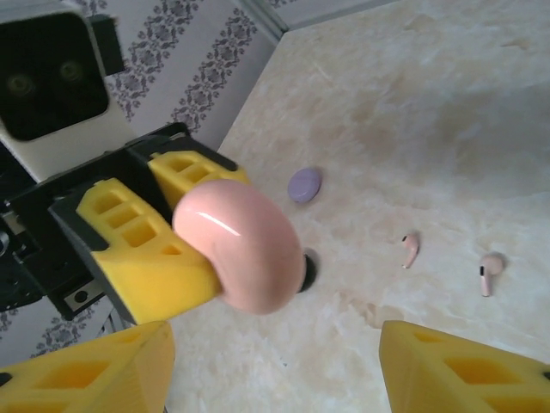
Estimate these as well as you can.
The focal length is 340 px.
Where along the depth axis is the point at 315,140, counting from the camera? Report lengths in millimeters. 510
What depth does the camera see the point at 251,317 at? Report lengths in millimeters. 445
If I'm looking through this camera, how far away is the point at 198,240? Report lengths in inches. 4.1
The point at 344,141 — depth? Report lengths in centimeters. 46.5
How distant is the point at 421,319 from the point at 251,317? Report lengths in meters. 0.223
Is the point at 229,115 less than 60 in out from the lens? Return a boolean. true
